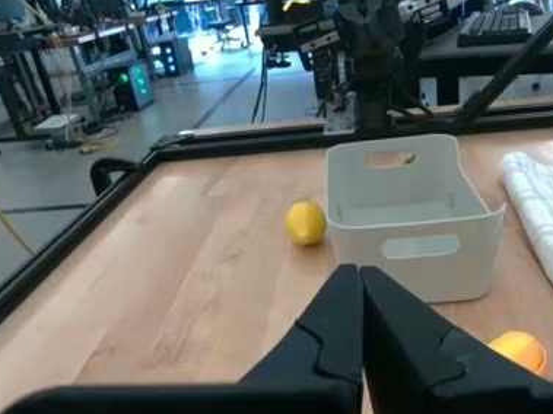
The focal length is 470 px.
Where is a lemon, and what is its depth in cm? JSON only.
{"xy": [305, 220], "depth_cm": 47.5}
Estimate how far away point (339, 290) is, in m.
0.09
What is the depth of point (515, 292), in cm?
38.8
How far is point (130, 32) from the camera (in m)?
4.84
